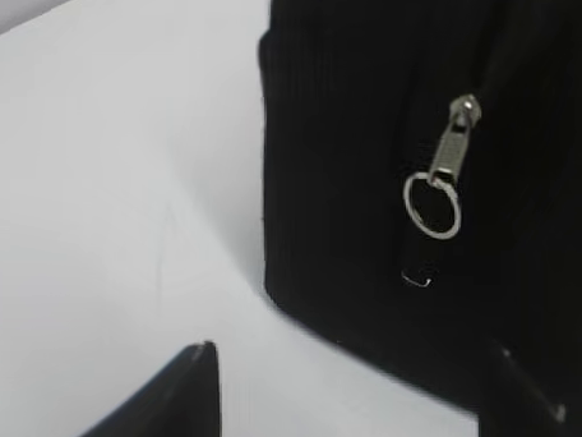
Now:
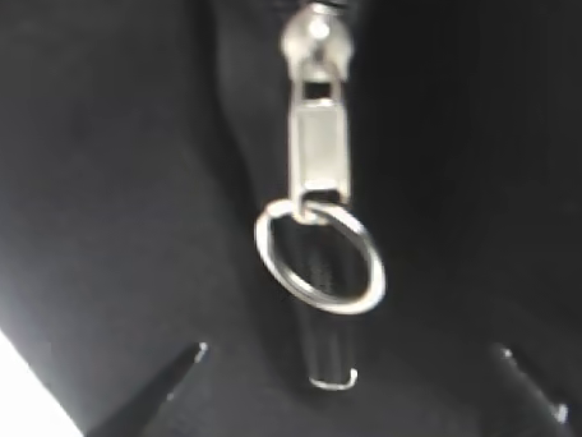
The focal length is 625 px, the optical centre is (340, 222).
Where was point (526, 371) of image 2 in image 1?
on the gripper
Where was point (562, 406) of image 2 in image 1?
on the gripper
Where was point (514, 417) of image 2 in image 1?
on the gripper
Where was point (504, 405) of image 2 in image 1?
on the gripper
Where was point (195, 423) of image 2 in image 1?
on the gripper
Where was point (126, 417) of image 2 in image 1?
on the gripper
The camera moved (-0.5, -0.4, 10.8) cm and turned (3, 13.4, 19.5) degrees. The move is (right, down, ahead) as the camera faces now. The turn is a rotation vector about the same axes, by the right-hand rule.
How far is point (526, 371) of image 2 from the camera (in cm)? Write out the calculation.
Same point in image 1: it moves with the camera, so can't triangulate
Depth by eye: about 10.5 cm
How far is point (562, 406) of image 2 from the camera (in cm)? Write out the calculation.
Same point in image 1: it moves with the camera, so can't triangulate
Depth by eye: about 9.3 cm
